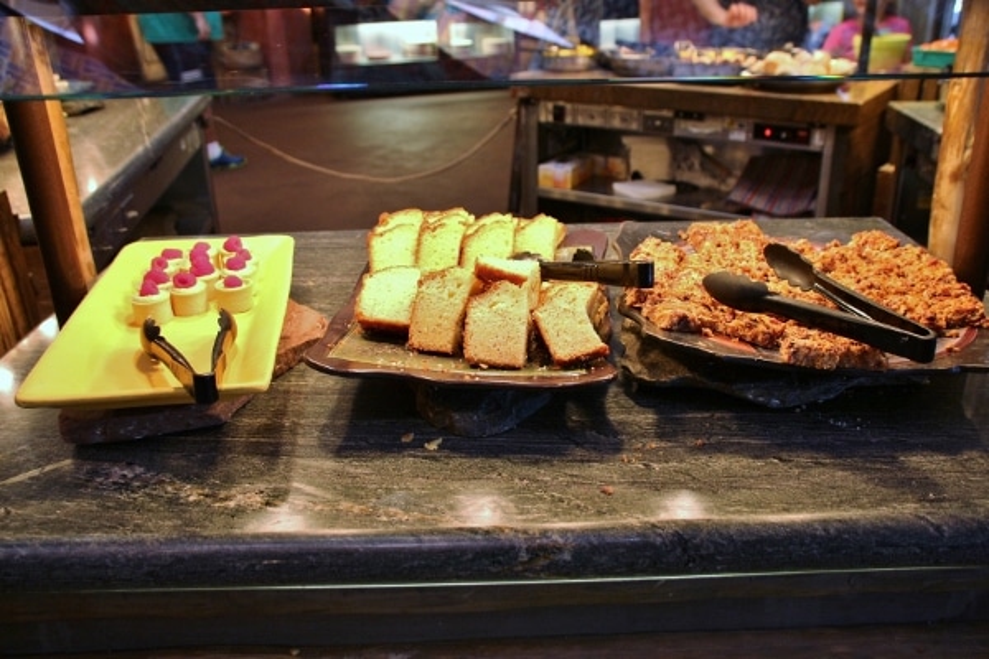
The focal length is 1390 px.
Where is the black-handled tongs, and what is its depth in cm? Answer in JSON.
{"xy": [823, 317], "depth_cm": 143.3}
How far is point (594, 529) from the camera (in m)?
1.354
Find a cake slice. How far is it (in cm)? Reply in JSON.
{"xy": [440, 310], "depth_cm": 155.0}
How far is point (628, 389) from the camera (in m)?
1.594
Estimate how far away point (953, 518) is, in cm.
136.3
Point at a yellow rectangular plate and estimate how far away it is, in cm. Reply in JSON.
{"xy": [121, 358], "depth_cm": 155.4}
